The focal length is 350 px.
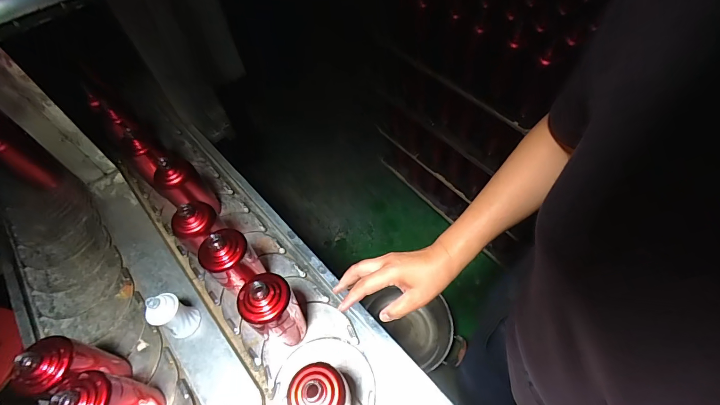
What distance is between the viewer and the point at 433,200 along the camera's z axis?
1.638 m

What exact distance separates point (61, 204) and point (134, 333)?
0.491 m

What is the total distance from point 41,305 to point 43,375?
1.106 feet

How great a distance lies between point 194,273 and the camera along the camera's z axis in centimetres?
78.1

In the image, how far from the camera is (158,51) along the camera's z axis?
45.68 inches

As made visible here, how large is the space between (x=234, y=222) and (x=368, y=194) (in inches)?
37.60

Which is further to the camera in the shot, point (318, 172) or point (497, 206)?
point (318, 172)

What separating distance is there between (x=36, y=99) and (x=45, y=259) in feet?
1.229

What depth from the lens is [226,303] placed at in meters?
0.714

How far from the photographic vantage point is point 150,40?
43.77 inches

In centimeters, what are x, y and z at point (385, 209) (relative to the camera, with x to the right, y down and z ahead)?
(12.7, 3.6, 171.1)

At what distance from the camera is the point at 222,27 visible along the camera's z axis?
3.975 feet

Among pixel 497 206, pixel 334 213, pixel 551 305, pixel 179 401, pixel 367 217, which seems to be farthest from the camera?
pixel 334 213

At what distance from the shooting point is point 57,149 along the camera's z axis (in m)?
0.863

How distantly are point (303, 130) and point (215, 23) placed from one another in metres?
0.593

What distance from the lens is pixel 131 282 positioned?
77.2 centimetres

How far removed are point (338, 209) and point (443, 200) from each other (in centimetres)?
61.7

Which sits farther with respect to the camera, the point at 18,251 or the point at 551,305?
the point at 18,251

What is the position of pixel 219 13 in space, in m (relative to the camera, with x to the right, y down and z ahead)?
(-0.471, -0.634, 1.160)

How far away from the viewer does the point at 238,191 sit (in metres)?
0.899

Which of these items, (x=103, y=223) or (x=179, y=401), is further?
(x=103, y=223)

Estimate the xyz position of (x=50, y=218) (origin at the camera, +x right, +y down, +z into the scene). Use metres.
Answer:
(-0.815, 0.042, 0.910)

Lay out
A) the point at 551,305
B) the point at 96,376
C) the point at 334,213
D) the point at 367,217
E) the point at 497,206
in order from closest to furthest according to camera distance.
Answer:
the point at 551,305
the point at 497,206
the point at 96,376
the point at 367,217
the point at 334,213
